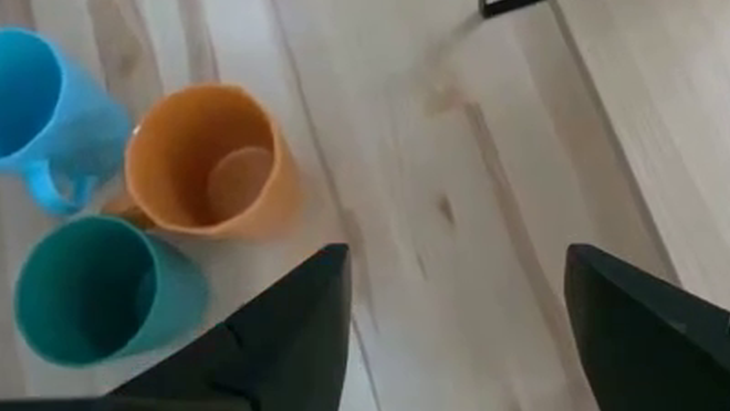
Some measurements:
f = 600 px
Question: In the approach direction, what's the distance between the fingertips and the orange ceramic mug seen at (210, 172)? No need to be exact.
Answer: 29 centimeters ahead.

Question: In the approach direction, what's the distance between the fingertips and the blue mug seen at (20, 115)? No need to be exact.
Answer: 30 centimeters ahead.

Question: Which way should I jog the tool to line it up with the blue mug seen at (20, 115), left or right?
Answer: Pretty sure it's left.

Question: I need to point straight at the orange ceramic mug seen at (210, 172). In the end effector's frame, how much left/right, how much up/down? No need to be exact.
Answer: Move the gripper 16 centimeters left and 9 centimeters down.

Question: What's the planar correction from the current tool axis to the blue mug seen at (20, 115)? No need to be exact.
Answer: Aligning the claw with the blue mug seen at (20, 115) in the gripper's own frame takes 29 centimeters left and 6 centimeters down.

